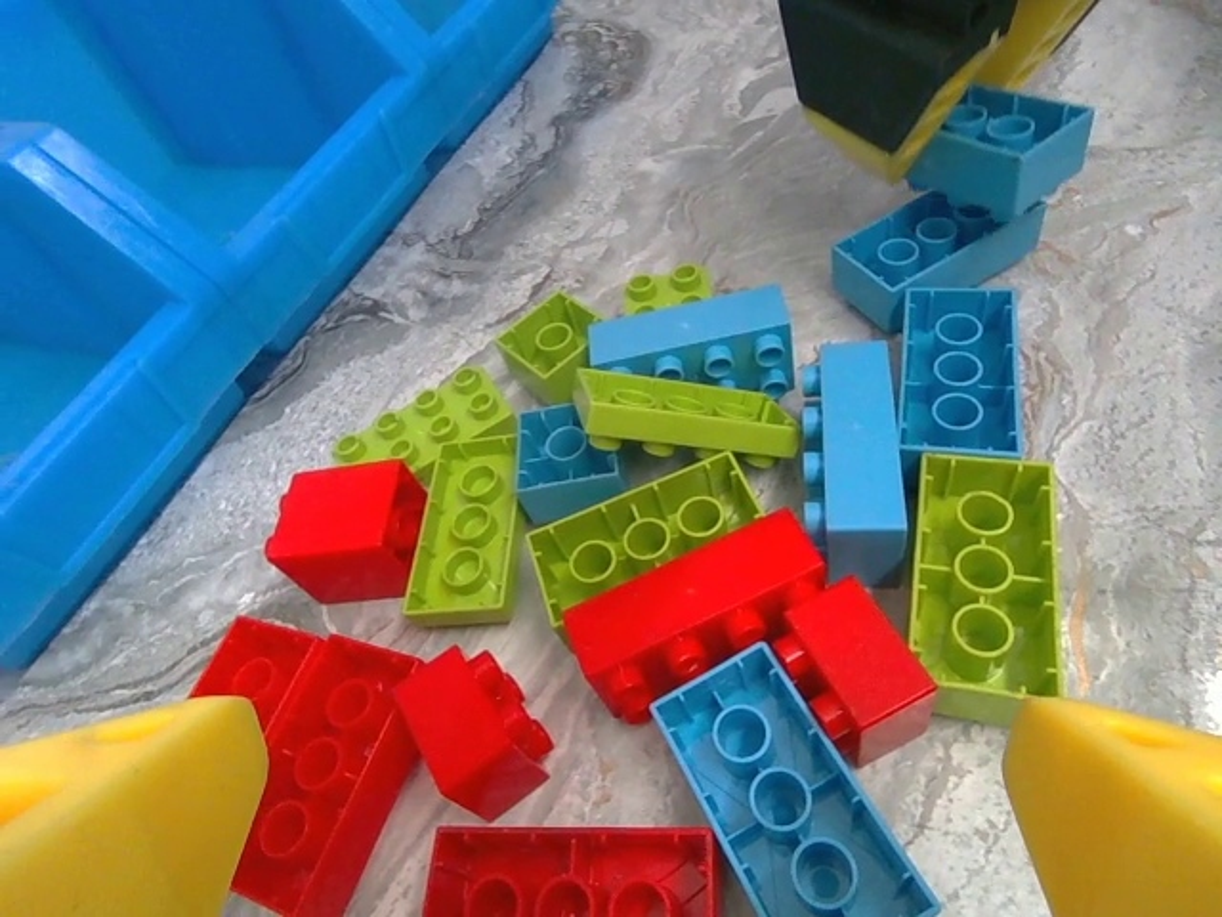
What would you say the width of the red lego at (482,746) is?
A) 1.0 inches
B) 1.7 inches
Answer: A)
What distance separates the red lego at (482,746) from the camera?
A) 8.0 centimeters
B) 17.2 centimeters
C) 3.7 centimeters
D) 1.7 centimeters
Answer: B)
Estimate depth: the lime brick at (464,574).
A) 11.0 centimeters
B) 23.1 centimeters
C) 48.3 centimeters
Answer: B)
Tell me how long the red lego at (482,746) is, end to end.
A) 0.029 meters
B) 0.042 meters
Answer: B)
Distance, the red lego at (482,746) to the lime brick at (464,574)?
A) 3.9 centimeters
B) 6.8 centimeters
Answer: B)
